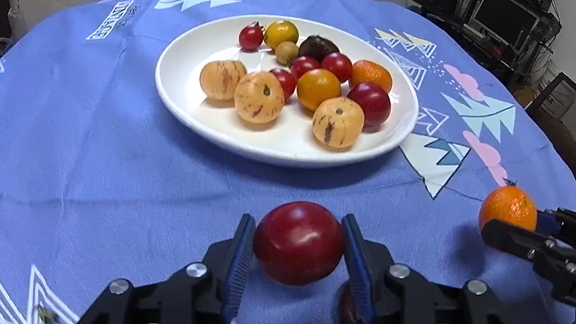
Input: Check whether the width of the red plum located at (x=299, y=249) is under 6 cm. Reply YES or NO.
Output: YES
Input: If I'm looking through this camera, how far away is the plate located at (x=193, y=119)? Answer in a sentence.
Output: By my estimate, the plate located at (x=193, y=119) is 16.6 cm from the camera.
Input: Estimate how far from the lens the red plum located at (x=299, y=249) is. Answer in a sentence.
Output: The red plum located at (x=299, y=249) is at a depth of 10.0 cm.
